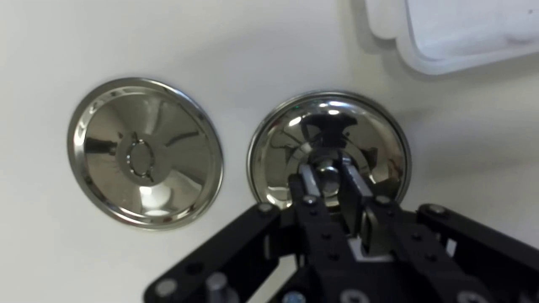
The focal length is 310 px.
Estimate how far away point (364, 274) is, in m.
0.08
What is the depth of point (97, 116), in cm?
19.3
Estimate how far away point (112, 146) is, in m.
0.20
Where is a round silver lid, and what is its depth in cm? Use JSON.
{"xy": [145, 146], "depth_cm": 19.7}
